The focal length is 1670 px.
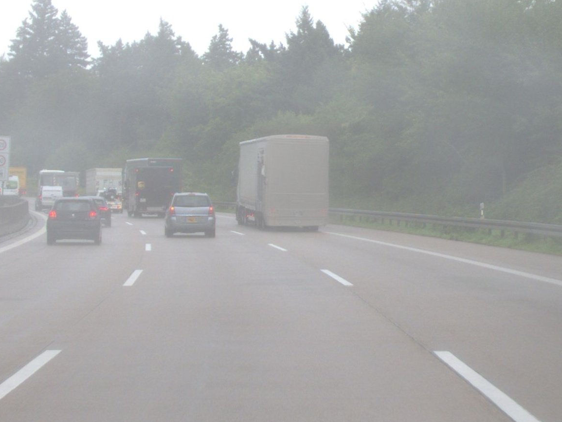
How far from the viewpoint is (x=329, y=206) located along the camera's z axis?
223 feet

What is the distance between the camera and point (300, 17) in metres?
67.3

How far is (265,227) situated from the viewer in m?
67.7

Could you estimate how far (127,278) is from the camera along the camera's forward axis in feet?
95.0

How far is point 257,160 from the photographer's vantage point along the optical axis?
222ft

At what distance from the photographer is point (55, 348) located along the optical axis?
16.3m

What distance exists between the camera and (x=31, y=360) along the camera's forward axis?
1524cm

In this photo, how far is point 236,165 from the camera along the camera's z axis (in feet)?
222

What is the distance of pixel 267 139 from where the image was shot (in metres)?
67.8
